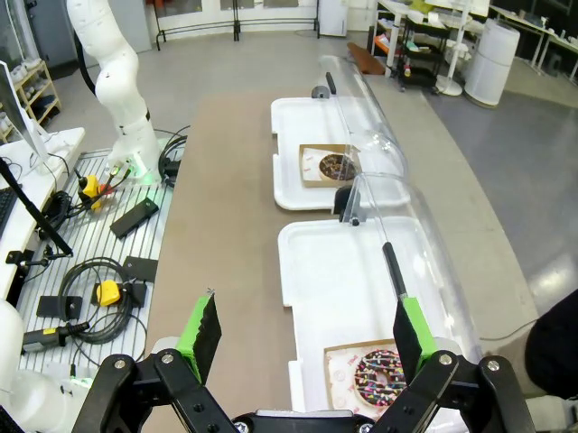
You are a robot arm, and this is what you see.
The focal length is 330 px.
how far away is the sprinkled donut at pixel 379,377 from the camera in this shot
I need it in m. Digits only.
0.455
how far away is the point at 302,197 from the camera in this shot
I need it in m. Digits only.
0.719
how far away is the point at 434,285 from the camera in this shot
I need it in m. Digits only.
0.587
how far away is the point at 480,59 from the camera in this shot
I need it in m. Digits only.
2.440
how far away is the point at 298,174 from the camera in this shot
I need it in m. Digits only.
0.773
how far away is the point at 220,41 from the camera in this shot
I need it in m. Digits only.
3.591
